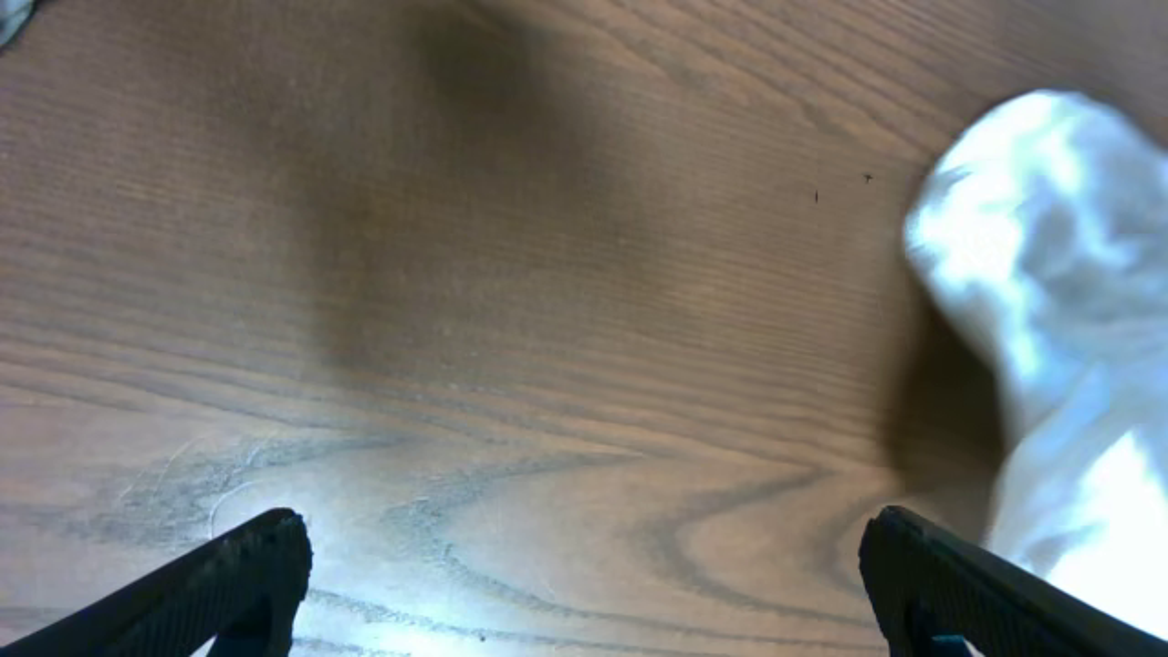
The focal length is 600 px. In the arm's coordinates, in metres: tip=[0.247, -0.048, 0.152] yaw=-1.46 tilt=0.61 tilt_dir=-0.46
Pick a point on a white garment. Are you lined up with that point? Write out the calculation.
White garment: pixel (1035, 229)
Spot straight below the gripper: (446, 427)
Offset right in the picture ≈ 0.345 m
Offset up in the picture ≈ 0.110 m
Picture right, in the arm's axes = (cos(yaw), sin(yaw)) = (cos(-1.46), sin(-1.46)) = (0.111, -0.994)
Picture up, in the arm's axes = (-sin(yaw), cos(yaw)) = (0.994, 0.111)
Move = offset right * picture right + offset up * picture up = 0.345 * (0.111, -0.994) + 0.110 * (0.994, 0.111) = (0.148, -0.331) m
Goal = tip + move = (0.247, -0.048) + (0.148, -0.331) = (0.395, -0.379) m
Length of the move = sqrt(0.148^2 + (-0.331)^2) = 0.363 m
Lined up (within 0.02 m)? 0.363 >= 0.02, so no
